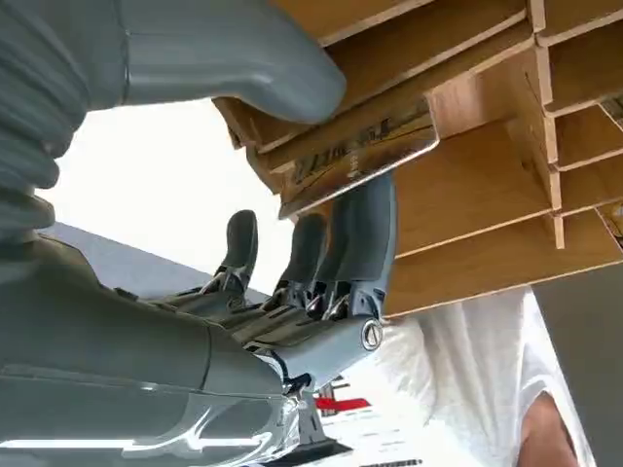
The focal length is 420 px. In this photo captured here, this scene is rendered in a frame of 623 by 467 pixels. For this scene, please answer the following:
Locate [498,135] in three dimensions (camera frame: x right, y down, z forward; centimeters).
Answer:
(8.6, -4.5, 18.6)

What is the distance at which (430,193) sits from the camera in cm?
19.0

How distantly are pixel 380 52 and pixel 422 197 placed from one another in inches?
2.83

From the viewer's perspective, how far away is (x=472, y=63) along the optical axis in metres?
0.128

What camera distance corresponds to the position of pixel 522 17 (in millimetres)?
122

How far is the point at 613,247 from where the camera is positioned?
17.4cm

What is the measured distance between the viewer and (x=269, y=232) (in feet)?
1.423

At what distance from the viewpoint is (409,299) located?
0.204 m

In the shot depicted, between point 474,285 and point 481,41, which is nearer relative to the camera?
point 481,41

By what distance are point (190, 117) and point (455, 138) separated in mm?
175

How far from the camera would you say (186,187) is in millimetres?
348

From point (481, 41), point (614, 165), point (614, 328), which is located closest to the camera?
point (481, 41)

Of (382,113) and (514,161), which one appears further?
(514,161)

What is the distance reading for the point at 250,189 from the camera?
0.363m

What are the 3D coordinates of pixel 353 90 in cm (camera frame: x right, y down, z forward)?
(1.5, -4.8, 14.3)

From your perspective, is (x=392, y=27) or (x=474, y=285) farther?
(x=474, y=285)

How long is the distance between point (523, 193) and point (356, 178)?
8.8 centimetres

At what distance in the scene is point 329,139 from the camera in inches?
5.90

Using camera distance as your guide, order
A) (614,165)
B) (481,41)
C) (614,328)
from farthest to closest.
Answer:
(614,328), (614,165), (481,41)

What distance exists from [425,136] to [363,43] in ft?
0.166

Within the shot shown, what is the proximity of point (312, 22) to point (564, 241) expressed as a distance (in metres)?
0.144

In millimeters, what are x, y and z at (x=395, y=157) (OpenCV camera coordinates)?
(24, -22, 120)

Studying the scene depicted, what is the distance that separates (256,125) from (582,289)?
267mm
